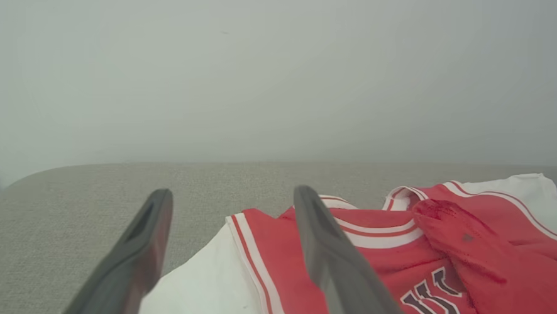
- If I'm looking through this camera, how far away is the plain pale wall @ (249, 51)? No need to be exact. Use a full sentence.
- Along the camera's viewing axis, the plain pale wall @ (249, 51) is 54 centimeters out.
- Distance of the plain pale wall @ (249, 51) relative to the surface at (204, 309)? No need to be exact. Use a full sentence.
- The Euclidean distance from the surface at (204, 309) to the plain pale wall @ (249, 51) measures 43 centimeters.
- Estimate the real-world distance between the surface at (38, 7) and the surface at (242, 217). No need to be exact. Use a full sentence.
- The distance of the surface at (38, 7) from the surface at (242, 217) is about 51 centimeters.
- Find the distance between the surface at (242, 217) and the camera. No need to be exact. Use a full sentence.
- The camera sees the surface at (242, 217) at a depth of 27 centimeters.
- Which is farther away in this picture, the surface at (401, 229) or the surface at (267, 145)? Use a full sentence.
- Between the surface at (401, 229) and the surface at (267, 145), the more distant from the lens is the surface at (267, 145).
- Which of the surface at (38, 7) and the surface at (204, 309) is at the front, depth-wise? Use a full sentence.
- Of the surface at (204, 309) and the surface at (38, 7), the one nearer the lens is the surface at (204, 309).
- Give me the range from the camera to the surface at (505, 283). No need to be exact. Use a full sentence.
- The camera sees the surface at (505, 283) at a depth of 21 centimeters.
